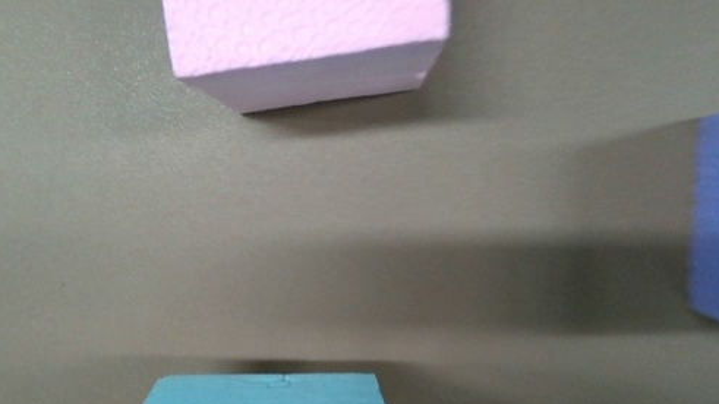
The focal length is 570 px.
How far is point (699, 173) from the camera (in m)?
0.180
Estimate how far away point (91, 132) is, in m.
0.204
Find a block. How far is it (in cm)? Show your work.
Position in the image: (283, 18)
Edges: (166, 21), (448, 21)
Apparent size = 448 - 166 = 282 px
Physical size ≈ 6.3 cm
Depth = focal length * physical size / apparent size = 570 * 6.3 / 282 = 12.7 cm
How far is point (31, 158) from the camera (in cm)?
20.8
